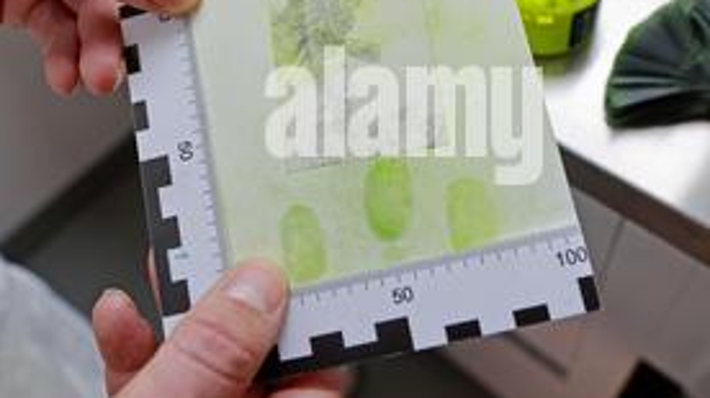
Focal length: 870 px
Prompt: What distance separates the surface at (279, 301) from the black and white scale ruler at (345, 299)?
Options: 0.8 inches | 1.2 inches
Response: 0.8 inches

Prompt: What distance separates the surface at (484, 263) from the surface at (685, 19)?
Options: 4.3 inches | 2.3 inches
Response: 4.3 inches

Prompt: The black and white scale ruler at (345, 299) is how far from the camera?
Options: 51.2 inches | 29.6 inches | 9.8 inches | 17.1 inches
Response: 9.8 inches

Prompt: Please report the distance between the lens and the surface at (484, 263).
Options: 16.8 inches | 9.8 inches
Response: 9.8 inches

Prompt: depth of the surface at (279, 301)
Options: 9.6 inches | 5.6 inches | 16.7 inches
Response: 9.6 inches

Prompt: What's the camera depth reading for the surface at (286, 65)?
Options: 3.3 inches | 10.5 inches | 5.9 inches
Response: 10.5 inches

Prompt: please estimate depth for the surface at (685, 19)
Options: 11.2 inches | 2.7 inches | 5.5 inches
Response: 11.2 inches

